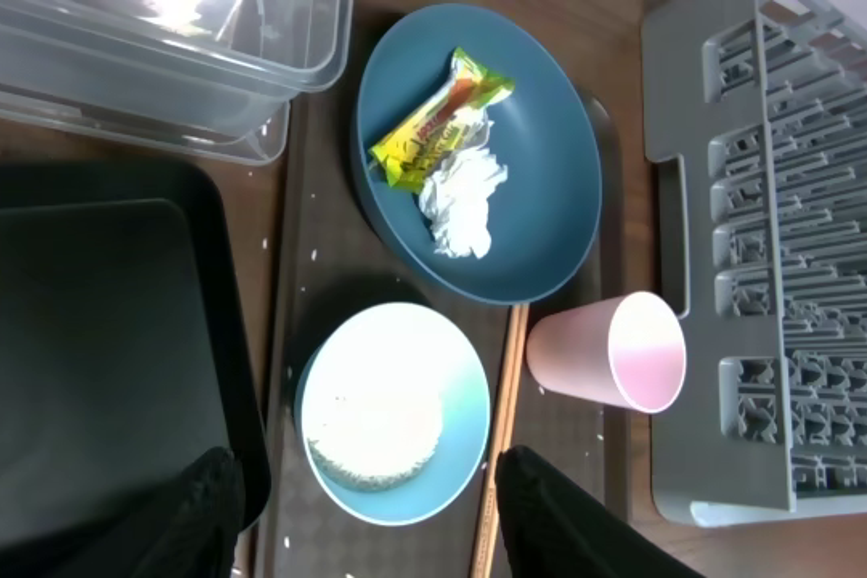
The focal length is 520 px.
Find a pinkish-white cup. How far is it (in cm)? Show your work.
Position in the image: (606, 350)
Edges: (606, 301), (606, 402)
Size in the image = 402 − 301 = 101 px
Actual size ≈ 6.5 cm
Depth = focal length × actual size / size in the image = 520 × 6.5 / 101 = 33.5 cm
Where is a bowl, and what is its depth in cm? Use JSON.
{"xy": [545, 206], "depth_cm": 39.5}
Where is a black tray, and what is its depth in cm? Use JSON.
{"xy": [34, 281], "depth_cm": 25.6}
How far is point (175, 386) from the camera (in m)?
0.28
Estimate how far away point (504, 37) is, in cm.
36.9
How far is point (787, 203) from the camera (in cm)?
56.2
